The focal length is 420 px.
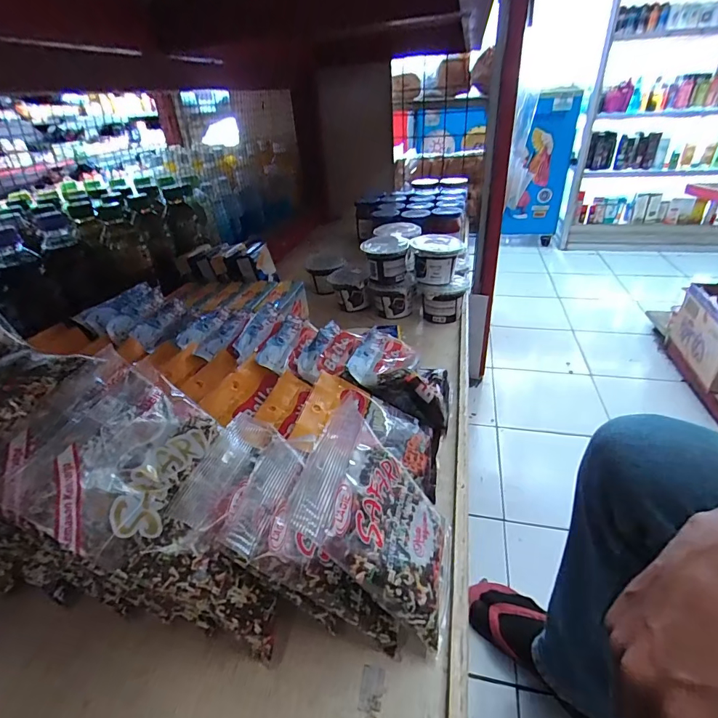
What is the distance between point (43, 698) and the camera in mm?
237

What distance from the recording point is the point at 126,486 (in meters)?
0.240

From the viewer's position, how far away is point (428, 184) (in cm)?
98.6

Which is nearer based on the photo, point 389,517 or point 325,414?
point 389,517

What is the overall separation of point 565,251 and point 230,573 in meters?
2.350

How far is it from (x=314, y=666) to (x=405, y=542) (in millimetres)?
88

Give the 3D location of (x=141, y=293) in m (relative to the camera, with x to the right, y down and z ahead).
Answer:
(-0.249, -0.074, 0.475)

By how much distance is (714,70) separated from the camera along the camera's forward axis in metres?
1.820

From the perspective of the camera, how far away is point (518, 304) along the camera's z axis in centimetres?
169.2

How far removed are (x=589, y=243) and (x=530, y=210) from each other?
36.3 centimetres

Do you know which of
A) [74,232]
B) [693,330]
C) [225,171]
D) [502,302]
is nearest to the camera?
[74,232]

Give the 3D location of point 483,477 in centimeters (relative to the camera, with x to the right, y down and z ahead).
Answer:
(29.8, 28.3, 99.4)

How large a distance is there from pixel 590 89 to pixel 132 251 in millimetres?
2240

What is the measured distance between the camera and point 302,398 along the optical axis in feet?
1.227

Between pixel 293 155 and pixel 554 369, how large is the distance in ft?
3.414

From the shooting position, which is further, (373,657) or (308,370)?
(308,370)

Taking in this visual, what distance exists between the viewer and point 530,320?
1.586 meters

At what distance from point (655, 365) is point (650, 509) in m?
1.182

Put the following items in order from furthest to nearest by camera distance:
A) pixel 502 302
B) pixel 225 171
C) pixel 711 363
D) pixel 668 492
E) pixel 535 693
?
pixel 502 302, pixel 711 363, pixel 225 171, pixel 535 693, pixel 668 492

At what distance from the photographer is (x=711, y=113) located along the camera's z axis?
6.034 feet

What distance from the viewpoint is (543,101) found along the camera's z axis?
1.778 metres

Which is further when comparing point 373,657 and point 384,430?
point 384,430

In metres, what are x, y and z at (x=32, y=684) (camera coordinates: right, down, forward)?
(-0.192, 0.191, 0.244)
